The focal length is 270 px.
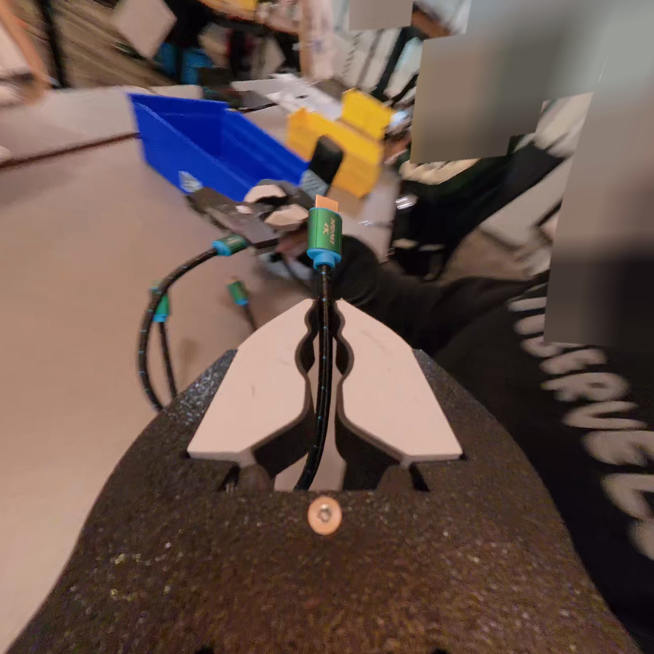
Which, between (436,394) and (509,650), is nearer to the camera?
(509,650)

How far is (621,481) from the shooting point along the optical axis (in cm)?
20.4

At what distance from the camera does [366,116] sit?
1400mm

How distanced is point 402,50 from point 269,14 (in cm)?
182.2

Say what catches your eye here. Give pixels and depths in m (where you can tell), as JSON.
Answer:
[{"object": "desk", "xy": [71, 318], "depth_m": 0.298}, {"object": "braided HDMI cable", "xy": [323, 371]}, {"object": "blue bin", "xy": [212, 148]}]

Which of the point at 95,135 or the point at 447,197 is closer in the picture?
the point at 95,135

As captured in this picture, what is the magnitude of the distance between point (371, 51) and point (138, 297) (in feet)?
18.704

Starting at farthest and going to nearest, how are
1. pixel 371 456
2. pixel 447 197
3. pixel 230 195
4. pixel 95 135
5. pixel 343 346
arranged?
1. pixel 447 197
2. pixel 95 135
3. pixel 230 195
4. pixel 343 346
5. pixel 371 456

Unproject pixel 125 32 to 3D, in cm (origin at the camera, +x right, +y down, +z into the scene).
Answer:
(-177.7, -260.4, 242.4)

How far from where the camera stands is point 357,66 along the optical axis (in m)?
4.375

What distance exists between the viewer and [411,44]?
428.2 cm

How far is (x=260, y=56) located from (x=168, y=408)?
188.59 inches

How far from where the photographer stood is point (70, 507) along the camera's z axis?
0.212 metres

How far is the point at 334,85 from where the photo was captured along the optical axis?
14.439 ft

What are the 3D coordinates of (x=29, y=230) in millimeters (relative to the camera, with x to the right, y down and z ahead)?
(-371, -121, 343)

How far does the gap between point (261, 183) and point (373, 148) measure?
2.502 feet

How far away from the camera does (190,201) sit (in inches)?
10.70

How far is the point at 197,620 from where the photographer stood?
38 mm
